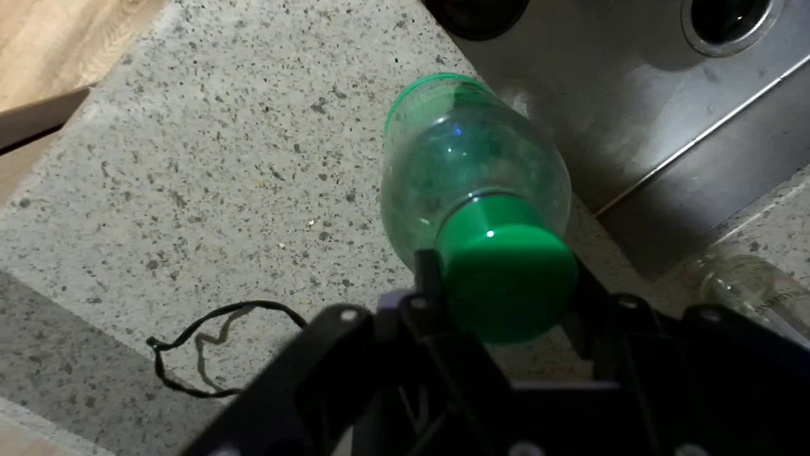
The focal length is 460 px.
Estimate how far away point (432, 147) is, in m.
0.19
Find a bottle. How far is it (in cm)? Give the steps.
Location: (468, 152)
Endpoints: (382, 214), (570, 201)
Span in pixels = sqrt((570 - 382)^2 + (214 - 201)^2) = 188 px
Physical span ≈ 7.9 cm
Depth = focal length * physical span / span in pixels = 460 * 7.9 / 188 = 19.3 cm
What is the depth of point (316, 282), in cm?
44.9
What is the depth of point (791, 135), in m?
0.53
